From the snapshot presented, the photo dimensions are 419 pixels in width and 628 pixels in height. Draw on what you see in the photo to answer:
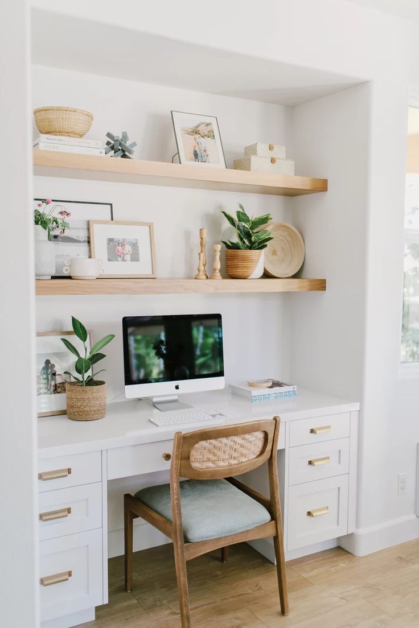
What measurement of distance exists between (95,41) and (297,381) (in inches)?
76.9

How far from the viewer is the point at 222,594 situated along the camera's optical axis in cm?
246

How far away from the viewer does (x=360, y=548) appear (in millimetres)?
2814

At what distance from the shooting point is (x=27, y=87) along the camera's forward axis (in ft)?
5.69

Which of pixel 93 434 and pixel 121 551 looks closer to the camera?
pixel 93 434

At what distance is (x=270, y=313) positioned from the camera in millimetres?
3164

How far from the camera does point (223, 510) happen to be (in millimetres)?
2203

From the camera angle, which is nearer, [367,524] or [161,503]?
[161,503]

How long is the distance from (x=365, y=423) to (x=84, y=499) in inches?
54.9

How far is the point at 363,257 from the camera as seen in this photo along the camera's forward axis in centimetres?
275

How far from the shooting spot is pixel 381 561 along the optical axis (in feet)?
9.09

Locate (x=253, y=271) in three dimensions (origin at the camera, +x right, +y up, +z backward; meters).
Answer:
(0.21, 0.21, -2.77)

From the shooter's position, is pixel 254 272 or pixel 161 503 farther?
pixel 254 272

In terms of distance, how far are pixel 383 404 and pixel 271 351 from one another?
2.15 feet

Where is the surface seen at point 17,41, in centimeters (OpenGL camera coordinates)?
(-57, 81, -172)

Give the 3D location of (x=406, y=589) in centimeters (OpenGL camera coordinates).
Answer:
(86, -120, -252)

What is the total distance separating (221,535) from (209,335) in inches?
37.1

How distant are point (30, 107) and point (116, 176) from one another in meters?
0.76

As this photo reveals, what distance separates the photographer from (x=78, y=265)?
2.33 metres

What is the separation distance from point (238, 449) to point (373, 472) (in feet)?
3.41

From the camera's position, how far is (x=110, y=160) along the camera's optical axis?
234 centimetres
